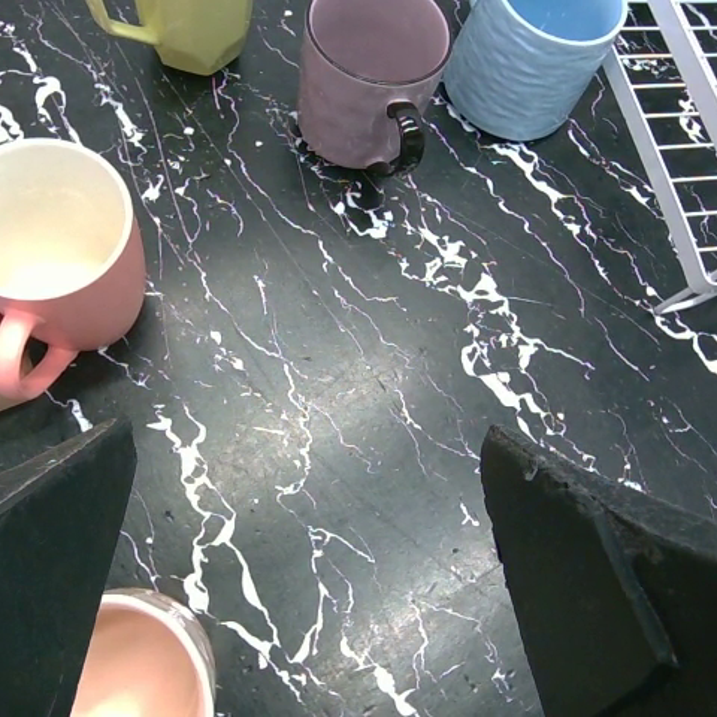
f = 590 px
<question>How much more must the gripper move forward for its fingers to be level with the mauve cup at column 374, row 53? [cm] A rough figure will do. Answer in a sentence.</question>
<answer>In the gripper's forward direction, the gap from the tips to the mauve cup at column 374, row 53 measures 33 cm.</answer>
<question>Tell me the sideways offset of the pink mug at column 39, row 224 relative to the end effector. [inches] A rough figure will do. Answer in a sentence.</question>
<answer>I need to move sideways to line up with the pink mug at column 39, row 224, and the move is 6 in to the left.</answer>
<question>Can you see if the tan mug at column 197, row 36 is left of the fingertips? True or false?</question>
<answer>true</answer>
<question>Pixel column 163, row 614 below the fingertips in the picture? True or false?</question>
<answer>True.</answer>
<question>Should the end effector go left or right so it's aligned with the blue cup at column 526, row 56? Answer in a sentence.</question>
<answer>Relative to my fingers, the blue cup at column 526, row 56 is on my right.</answer>
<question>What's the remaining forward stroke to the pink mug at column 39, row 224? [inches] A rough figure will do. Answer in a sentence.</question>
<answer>The approach depth from the fingertips to the pink mug at column 39, row 224 is about 7 in.</answer>
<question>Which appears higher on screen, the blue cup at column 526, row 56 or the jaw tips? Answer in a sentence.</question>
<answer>In the picture, the blue cup at column 526, row 56 appears higher than the jaw tips.</answer>
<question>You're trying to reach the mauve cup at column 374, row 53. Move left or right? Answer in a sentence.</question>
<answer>To bring the tool in line with the mauve cup at column 374, row 53, nudge it right.</answer>
